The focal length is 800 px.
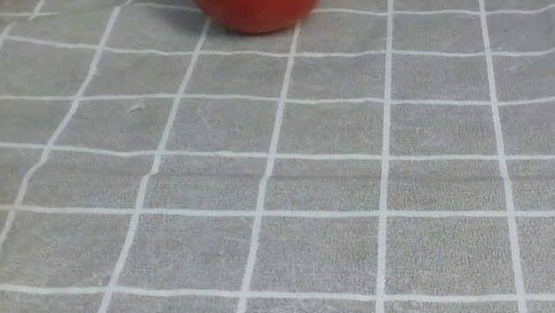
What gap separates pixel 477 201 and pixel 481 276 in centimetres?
4.3

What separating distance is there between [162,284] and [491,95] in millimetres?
186

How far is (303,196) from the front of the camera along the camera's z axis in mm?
343

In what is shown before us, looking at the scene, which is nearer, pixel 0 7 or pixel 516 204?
pixel 516 204

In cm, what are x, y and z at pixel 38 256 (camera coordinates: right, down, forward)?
(-9.5, 4.0, 32.5)

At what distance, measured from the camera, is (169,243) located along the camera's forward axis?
326 mm

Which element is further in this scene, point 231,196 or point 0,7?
point 0,7

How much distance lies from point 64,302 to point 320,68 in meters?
0.18

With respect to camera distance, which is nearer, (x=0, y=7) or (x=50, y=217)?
(x=50, y=217)

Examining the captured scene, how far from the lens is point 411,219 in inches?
12.95

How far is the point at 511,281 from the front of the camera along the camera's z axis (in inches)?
11.75

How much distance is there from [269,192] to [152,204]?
5.0cm

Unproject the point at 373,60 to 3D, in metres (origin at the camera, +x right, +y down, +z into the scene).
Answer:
(0.050, -0.050, 0.417)

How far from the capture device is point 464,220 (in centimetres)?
32.6

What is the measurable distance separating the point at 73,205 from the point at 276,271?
9.6cm

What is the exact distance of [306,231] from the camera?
0.33 meters

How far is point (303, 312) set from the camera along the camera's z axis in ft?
0.97

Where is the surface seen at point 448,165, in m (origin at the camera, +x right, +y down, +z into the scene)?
(0.076, 0.004, 0.352)

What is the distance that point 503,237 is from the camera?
1.038 ft

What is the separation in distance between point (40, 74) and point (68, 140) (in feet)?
0.19

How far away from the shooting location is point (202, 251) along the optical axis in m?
0.32
